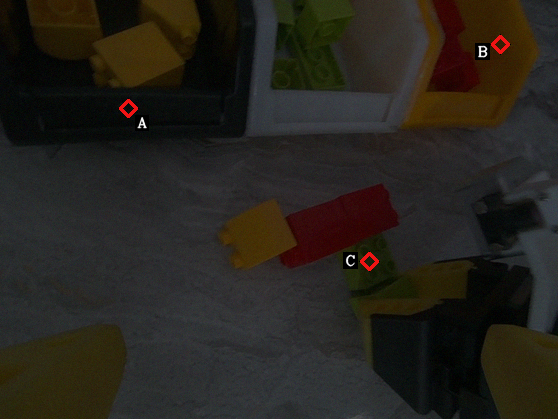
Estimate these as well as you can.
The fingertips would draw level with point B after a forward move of 27 centimeters.
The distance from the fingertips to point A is 16 centimeters.
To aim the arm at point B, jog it 17 centimeters right and 7 centimeters up.
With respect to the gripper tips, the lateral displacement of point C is 5 centimeters right.
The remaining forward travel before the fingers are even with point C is 14 centimeters.
